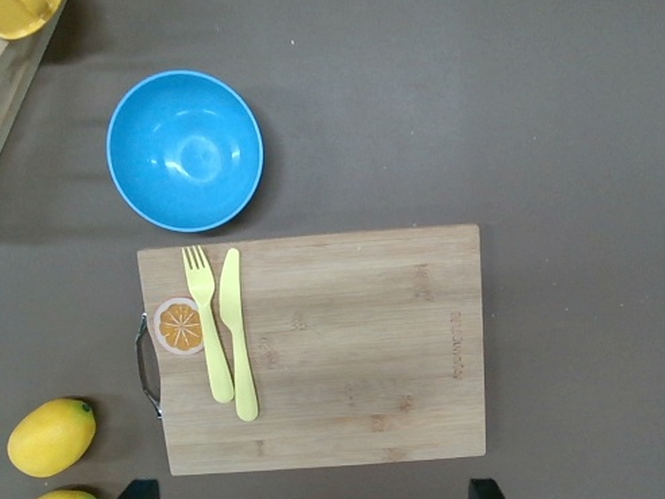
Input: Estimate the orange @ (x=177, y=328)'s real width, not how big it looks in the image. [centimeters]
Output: 4.8 cm.
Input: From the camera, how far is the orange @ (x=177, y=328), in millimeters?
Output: 512 mm.
